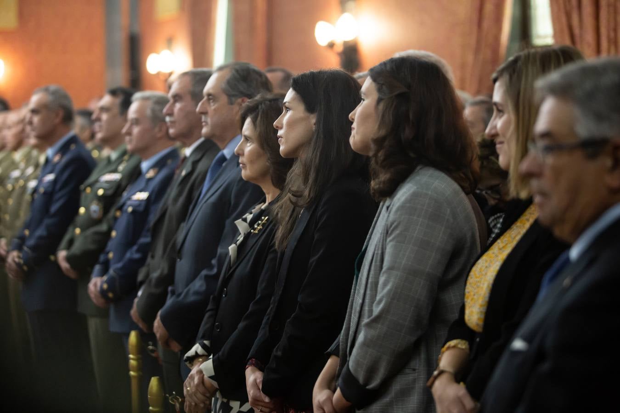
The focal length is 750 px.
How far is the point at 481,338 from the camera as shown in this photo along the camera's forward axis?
1711 mm

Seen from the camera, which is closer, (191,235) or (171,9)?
(191,235)

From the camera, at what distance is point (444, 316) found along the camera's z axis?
1937 millimetres

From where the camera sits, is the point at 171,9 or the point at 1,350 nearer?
the point at 1,350

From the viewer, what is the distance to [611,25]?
5.37m

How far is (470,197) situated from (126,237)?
2547mm

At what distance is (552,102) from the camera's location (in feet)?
4.44

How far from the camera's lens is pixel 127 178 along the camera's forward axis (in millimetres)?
4648

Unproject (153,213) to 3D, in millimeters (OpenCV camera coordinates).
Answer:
(-858, 36, 4078)

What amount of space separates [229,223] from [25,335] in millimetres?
3847

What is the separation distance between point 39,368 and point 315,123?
149 inches

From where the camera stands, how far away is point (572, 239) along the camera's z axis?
134cm

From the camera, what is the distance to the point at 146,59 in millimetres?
11758

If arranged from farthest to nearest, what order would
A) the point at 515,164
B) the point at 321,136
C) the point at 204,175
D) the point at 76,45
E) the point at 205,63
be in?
1. the point at 76,45
2. the point at 205,63
3. the point at 204,175
4. the point at 321,136
5. the point at 515,164

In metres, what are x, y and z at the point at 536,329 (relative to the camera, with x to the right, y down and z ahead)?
(0.40, 0.22, 1.33)

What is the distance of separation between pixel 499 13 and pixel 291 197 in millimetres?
4535

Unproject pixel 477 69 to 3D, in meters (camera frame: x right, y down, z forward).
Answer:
(1.45, -1.19, 6.44)

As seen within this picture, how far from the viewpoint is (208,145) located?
370 centimetres

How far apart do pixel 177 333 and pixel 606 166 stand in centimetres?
220

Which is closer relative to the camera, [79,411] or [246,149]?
[246,149]

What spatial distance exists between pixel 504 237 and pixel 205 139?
7.18 feet

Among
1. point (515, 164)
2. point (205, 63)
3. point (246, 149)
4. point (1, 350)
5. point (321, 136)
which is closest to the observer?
point (515, 164)

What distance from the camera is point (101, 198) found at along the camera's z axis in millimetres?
4586
